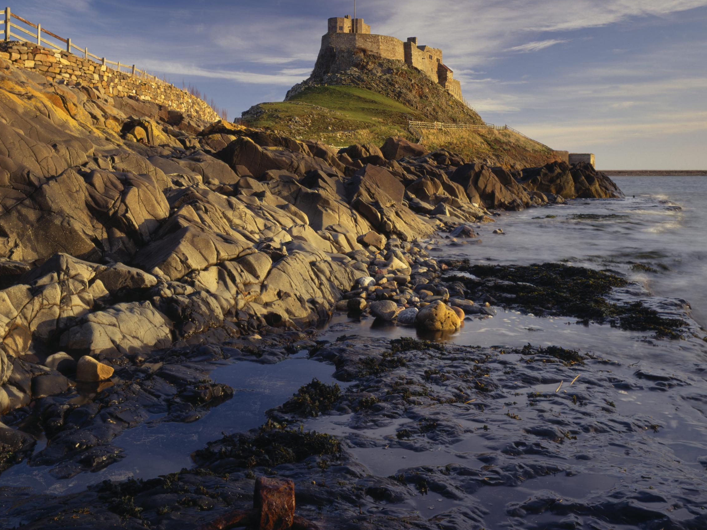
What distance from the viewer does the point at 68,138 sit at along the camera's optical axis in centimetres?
1435

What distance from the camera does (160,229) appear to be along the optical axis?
12.2m

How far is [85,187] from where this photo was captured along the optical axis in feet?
38.5

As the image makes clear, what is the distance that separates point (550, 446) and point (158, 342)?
21.5 ft

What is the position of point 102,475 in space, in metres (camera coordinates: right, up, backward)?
(-2.66, -2.23, -5.43)

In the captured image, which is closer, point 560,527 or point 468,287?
point 560,527

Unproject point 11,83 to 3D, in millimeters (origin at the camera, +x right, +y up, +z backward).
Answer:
(-11873, 6303, -17583)

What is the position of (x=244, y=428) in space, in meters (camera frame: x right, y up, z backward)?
(-1.41, -2.12, -6.66)

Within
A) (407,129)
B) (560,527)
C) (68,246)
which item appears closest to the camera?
(560,527)

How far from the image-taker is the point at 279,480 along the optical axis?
121 inches

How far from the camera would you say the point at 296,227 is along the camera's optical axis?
631 inches

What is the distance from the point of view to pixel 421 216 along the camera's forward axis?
27365 mm

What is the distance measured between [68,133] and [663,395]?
16.0m

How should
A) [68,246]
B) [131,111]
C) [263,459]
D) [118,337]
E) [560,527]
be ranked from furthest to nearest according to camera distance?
[131,111] > [68,246] > [118,337] > [263,459] > [560,527]

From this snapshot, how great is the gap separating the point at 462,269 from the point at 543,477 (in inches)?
485

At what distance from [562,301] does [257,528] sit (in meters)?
12.3

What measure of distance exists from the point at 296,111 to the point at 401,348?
60.0m

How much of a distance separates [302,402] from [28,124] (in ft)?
39.7

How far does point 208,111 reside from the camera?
5160cm

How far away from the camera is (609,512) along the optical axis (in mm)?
4998

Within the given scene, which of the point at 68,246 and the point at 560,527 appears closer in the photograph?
the point at 560,527

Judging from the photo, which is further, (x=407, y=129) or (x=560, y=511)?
(x=407, y=129)

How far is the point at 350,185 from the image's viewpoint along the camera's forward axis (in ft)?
77.2
